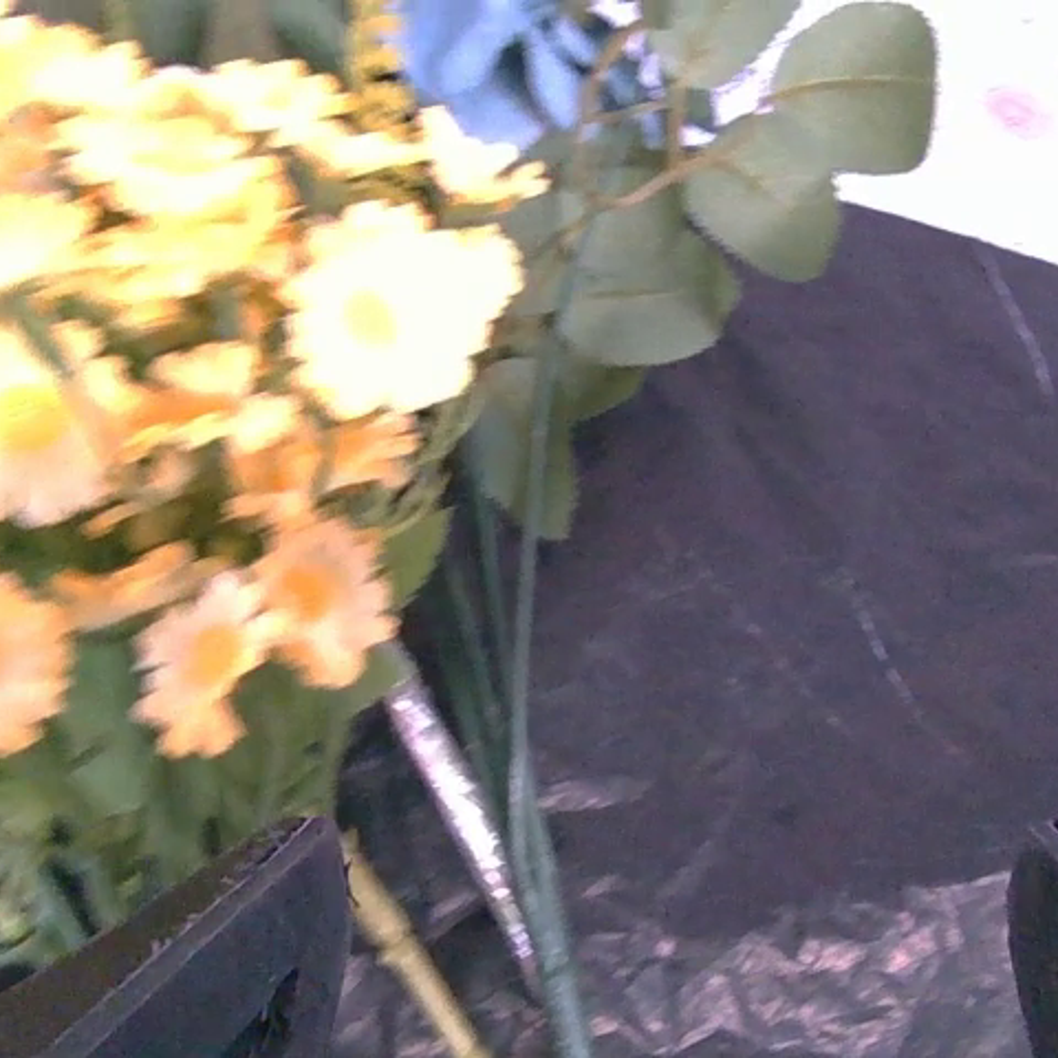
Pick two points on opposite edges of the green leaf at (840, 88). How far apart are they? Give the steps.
True size ≈ 3.5 cm
Opposite edges: (772, 88), (935, 88)
Apparent size = 935 − 772 = 163 px
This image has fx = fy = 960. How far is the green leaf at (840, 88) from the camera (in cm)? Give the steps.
Distance = focal length × true size / apparent size = 960 × 3.5 / 163 = 20.6 cm
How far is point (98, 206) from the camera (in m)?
0.109
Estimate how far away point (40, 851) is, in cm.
15.3
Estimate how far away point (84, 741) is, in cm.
14.6
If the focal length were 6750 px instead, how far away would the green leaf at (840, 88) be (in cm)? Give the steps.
Distance = focal length × true size / apparent size = 6750 × 3.5 / 163 = 144.9 cm
